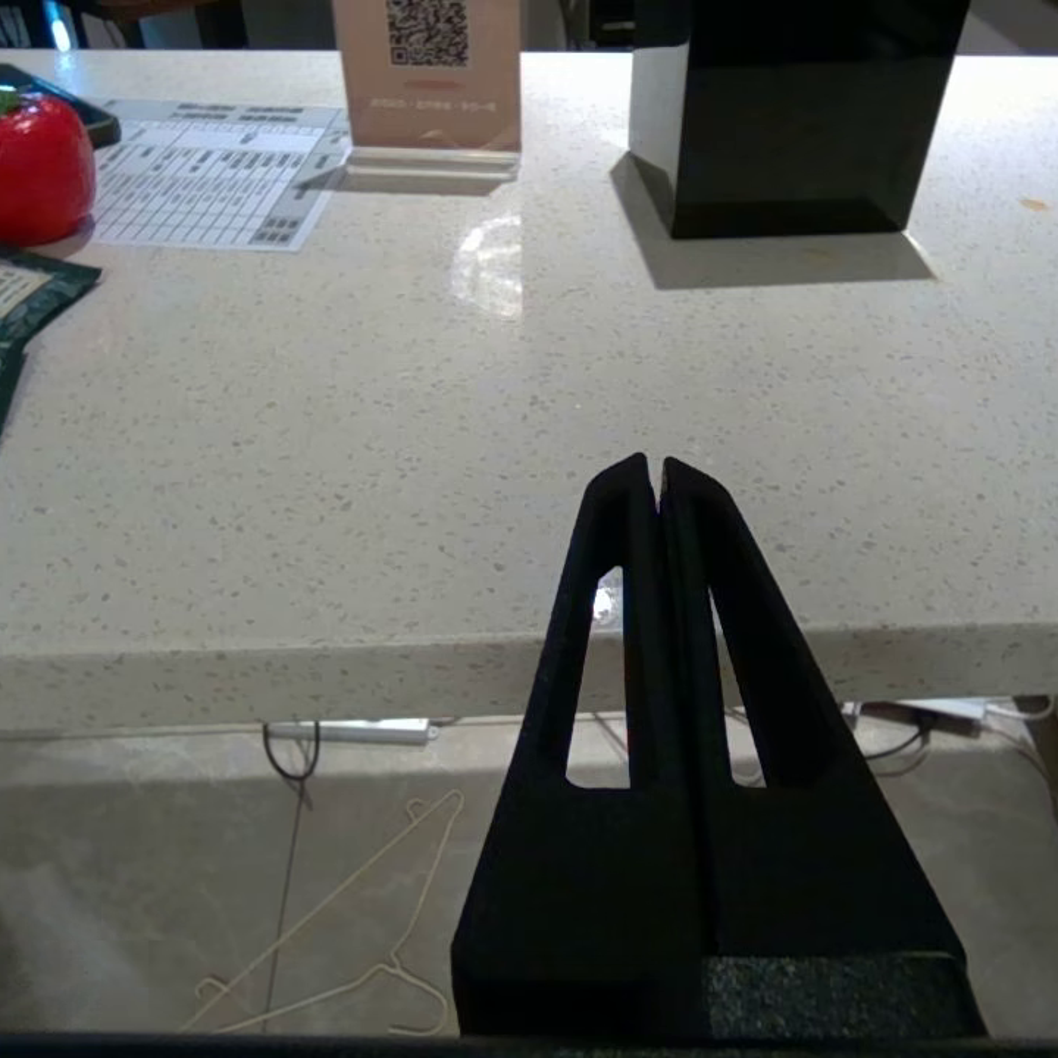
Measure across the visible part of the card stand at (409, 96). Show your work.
True span ≈ 10.4 cm
Opposite edges: (346, 96), (520, 96)
Span in pixels = 520 - 346 = 174 px
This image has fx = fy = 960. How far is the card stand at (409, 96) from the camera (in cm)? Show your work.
Distance = focal length × true span / span in pixels = 960 × 10.4 / 174 = 57.4 cm
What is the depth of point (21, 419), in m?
0.39
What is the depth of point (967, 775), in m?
1.27
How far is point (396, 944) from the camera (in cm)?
110.1
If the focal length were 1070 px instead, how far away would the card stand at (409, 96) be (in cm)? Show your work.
Distance = focal length × true span / span in pixels = 1070 × 10.4 / 174 = 64.0 cm
